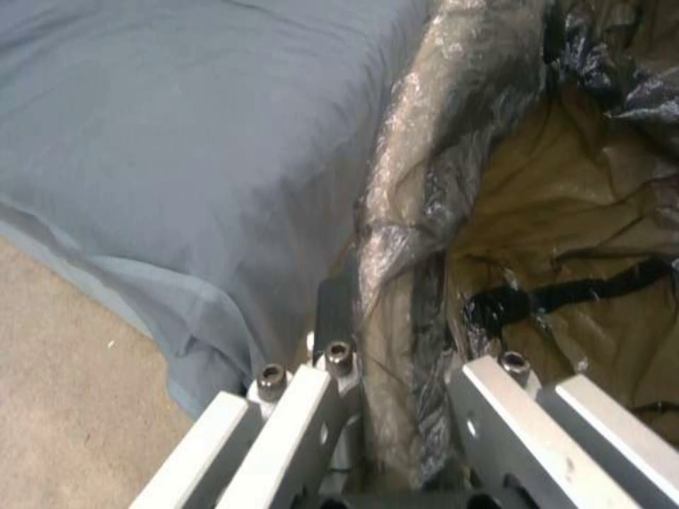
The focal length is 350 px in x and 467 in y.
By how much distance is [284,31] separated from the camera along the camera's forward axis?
505 millimetres

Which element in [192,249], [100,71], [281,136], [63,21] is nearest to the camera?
[192,249]

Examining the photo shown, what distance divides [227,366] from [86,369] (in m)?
0.43

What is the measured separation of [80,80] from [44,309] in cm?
36.3

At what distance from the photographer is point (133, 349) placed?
0.57 metres

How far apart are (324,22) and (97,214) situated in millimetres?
381

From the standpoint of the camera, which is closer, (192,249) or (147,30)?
(192,249)

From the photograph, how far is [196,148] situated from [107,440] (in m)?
0.36

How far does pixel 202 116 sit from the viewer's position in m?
0.38

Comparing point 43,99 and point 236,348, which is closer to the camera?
point 236,348

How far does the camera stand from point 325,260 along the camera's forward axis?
0.44 meters

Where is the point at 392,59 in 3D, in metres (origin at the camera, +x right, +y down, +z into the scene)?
(0.084, -0.234, 0.531)

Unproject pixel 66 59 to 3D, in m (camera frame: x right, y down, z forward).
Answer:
(-0.376, -0.210, 0.471)

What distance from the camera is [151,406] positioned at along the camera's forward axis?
52.0cm

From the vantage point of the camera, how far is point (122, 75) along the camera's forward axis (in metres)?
0.44

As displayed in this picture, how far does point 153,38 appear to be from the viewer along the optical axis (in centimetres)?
50.2

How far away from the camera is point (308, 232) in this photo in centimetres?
37.7

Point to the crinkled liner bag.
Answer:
(417, 233)
